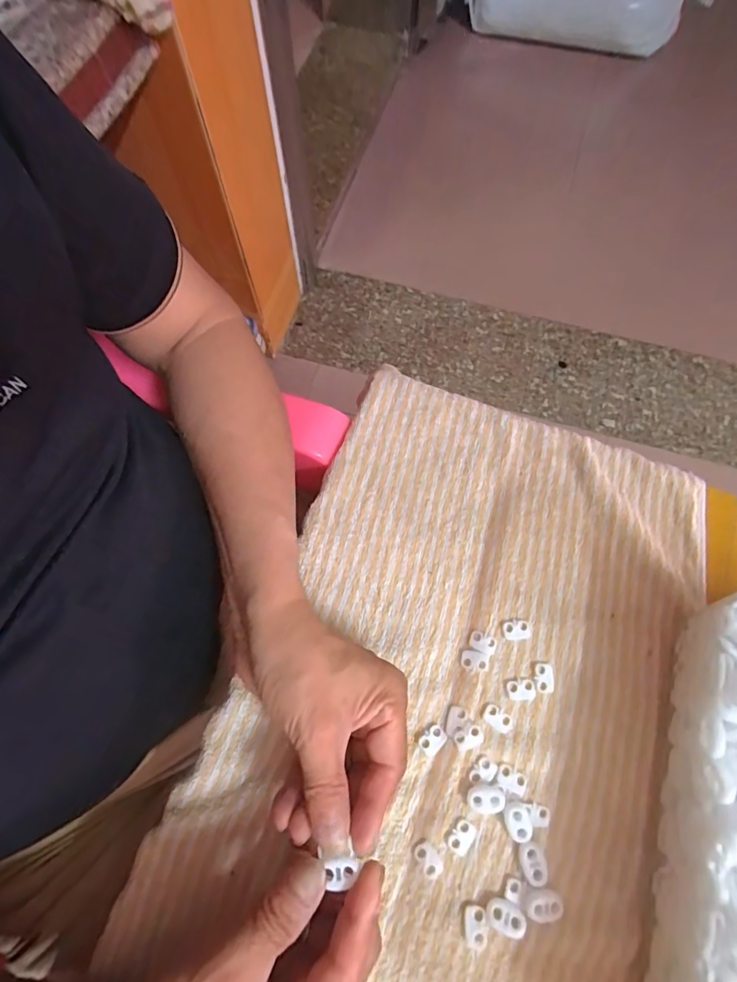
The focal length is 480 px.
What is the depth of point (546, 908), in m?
0.27
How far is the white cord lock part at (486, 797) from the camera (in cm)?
29.5
